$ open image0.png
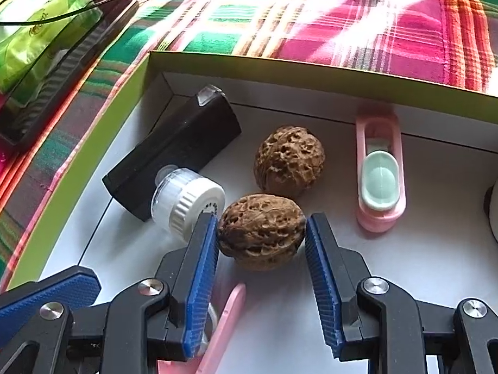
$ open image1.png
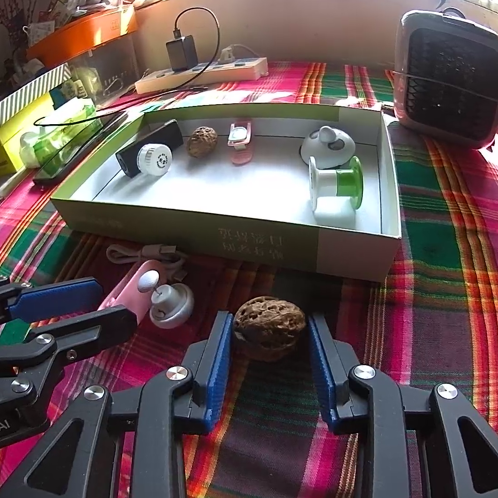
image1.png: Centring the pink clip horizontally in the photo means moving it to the right.
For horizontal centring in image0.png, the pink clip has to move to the left.
